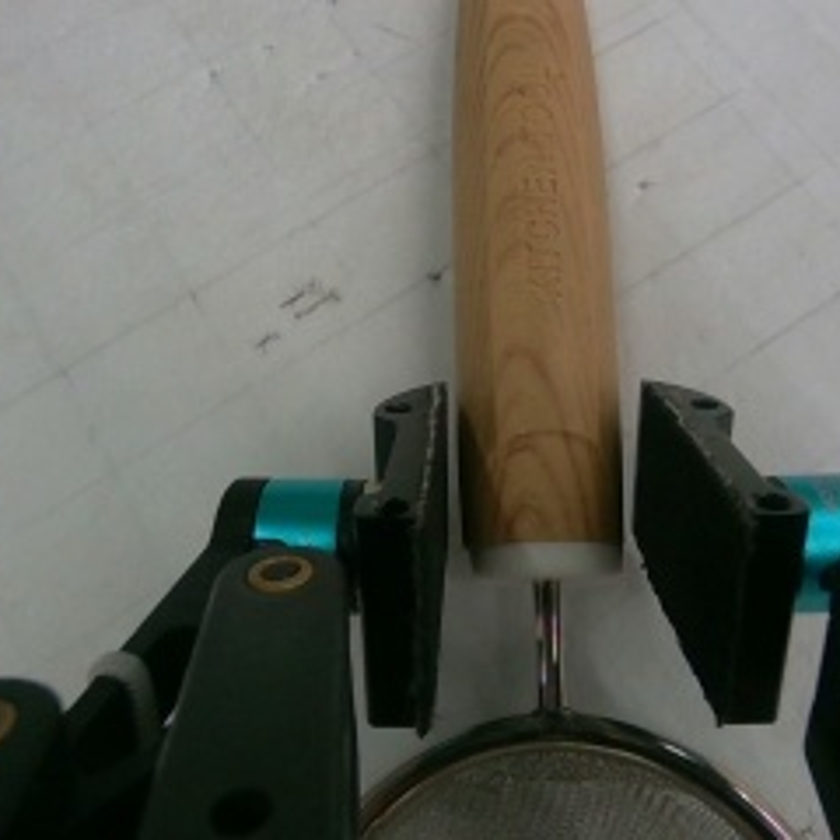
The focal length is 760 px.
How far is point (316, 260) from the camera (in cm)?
12.5
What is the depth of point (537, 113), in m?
0.097
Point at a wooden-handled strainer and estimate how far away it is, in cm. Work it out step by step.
Position in the image: (537, 299)
Endpoints: (456, 291), (610, 285)
Apparent span = √((610 − 456)² + (291 − 285)²) = 154 px
True span ≈ 1.9 cm
Depth = focal length × true span ÷ apparent span = 760 × 1.9 ÷ 154 = 9.4 cm
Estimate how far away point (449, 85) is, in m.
0.132
